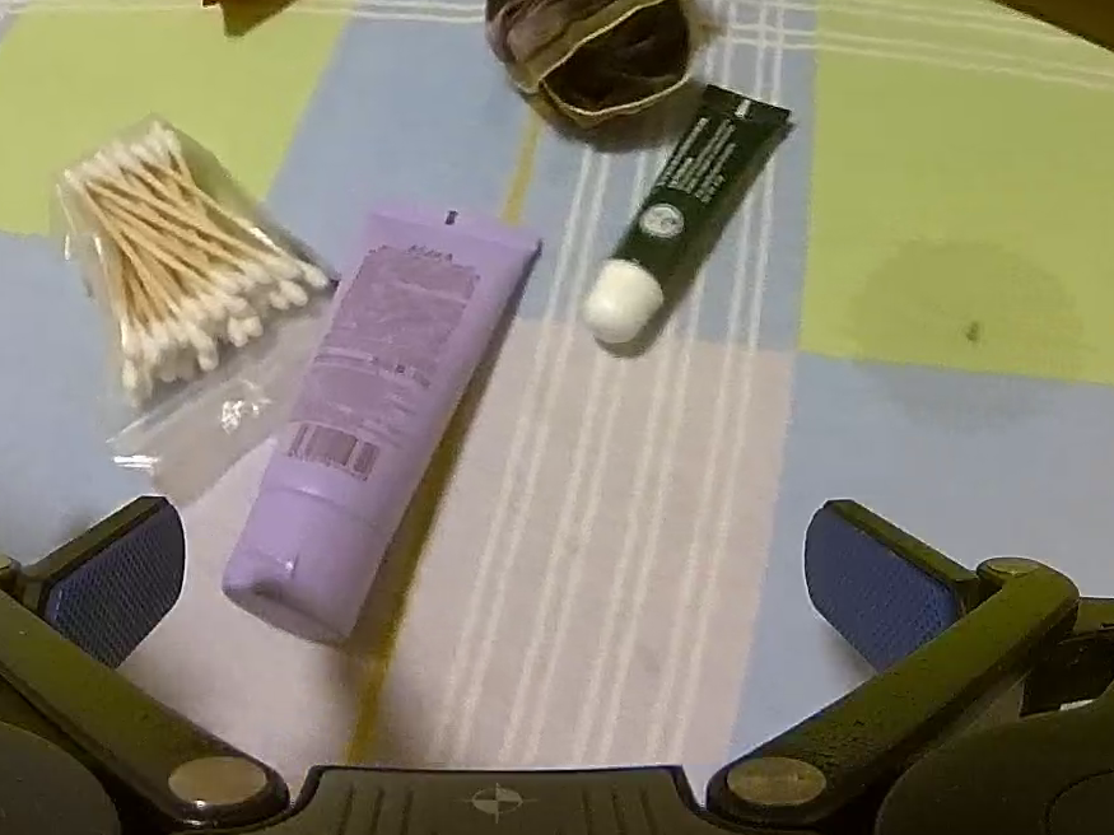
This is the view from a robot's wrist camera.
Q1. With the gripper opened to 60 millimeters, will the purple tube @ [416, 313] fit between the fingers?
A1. yes

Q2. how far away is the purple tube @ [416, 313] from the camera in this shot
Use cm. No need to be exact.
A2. Around 22 centimeters.

